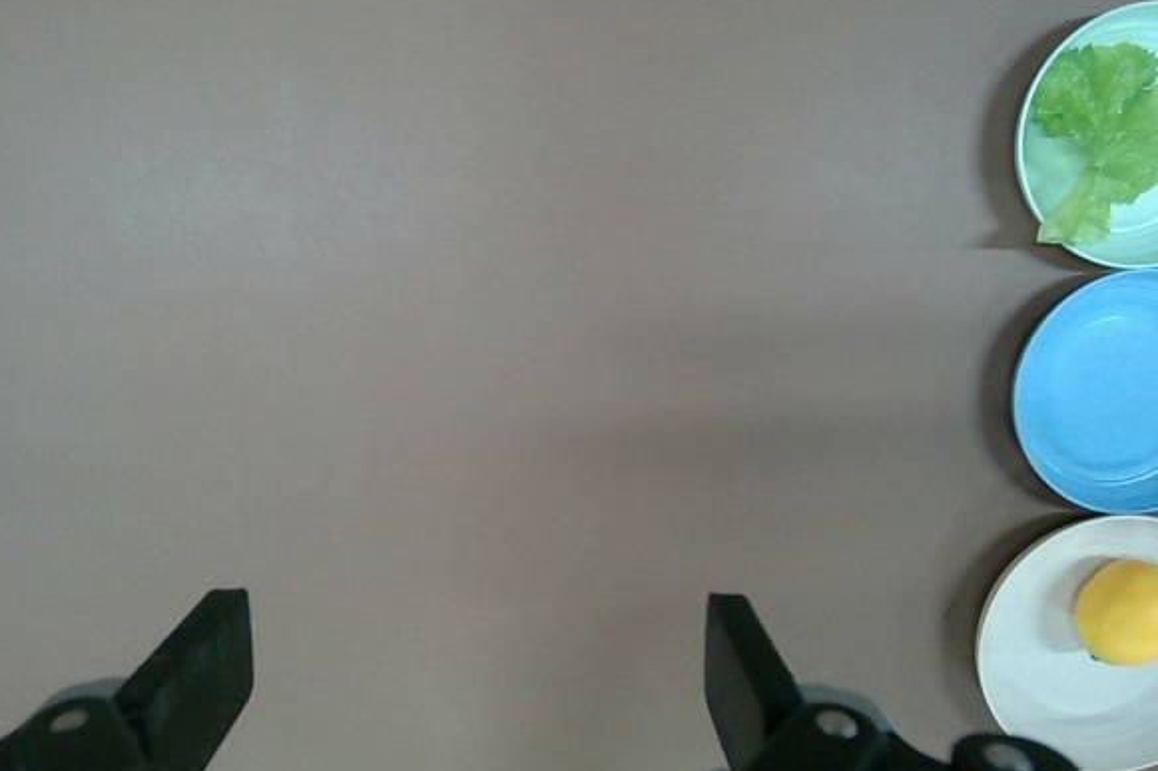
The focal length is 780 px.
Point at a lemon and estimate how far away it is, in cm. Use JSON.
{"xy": [1121, 612], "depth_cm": 61.0}
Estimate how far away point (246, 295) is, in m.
0.61
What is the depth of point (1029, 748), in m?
0.10
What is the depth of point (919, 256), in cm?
61.5
